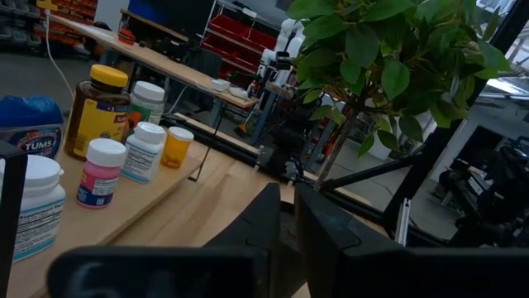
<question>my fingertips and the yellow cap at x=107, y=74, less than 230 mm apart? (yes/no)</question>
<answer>No.</answer>
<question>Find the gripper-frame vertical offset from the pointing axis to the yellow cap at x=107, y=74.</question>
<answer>Up 29 mm.</answer>
